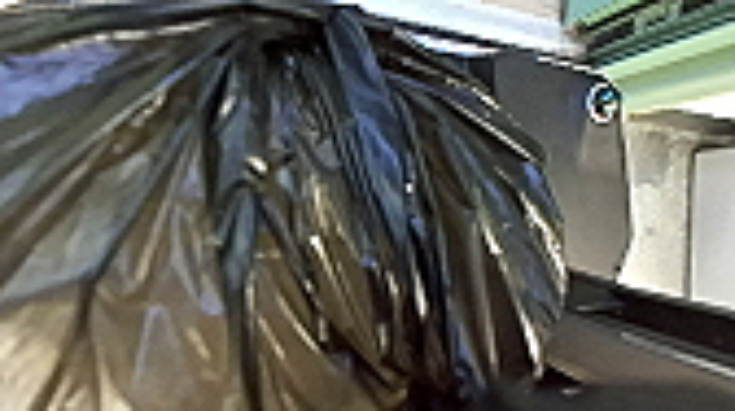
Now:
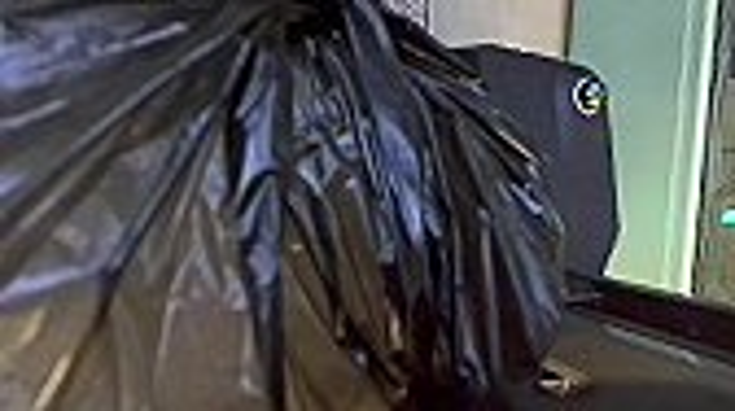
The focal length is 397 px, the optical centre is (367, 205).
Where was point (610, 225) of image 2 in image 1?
[623, 230]
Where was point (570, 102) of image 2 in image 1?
[583, 110]
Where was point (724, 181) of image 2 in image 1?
out of view
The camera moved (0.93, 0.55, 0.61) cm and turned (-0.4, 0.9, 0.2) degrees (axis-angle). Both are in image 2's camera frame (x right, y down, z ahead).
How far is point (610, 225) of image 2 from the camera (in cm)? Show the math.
In image 1: (623, 230)
Lens distortion: small
Corrected for the turn = (623, 230) rotated by (0.4, -0.9, -0.2) degrees = (614, 226)
Disparity in x = 614 - 610 = 4 px, too small to triangulate
Depth ≈ 57.3 cm
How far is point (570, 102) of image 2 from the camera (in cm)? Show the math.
In image 1: (583, 110)
Lens distortion: small
Corrected for the turn = (583, 110) rotated by (0.4, -0.9, -0.2) degrees = (575, 107)
Disparity in x = 575 - 570 = 5 px, too small to triangulate
Depth ≈ 56.1 cm
